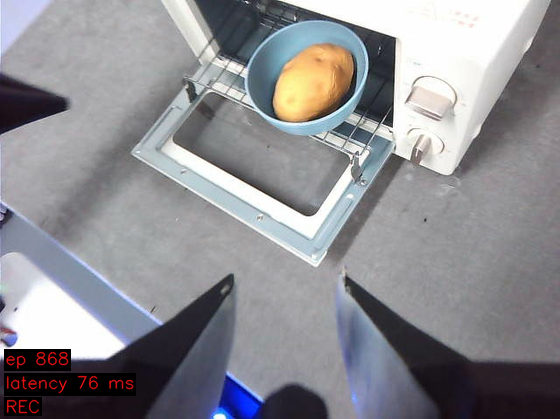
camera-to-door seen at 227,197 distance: 0.47 meters
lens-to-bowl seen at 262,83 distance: 0.42 meters
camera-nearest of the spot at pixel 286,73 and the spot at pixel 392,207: The spot at pixel 286,73
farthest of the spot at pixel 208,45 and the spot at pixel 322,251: The spot at pixel 208,45
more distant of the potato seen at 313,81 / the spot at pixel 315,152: The spot at pixel 315,152
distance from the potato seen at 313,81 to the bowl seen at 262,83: 0.07 meters
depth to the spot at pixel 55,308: 0.50 meters
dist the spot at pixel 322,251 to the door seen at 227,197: 0.13 meters
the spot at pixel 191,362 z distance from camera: 0.08 meters
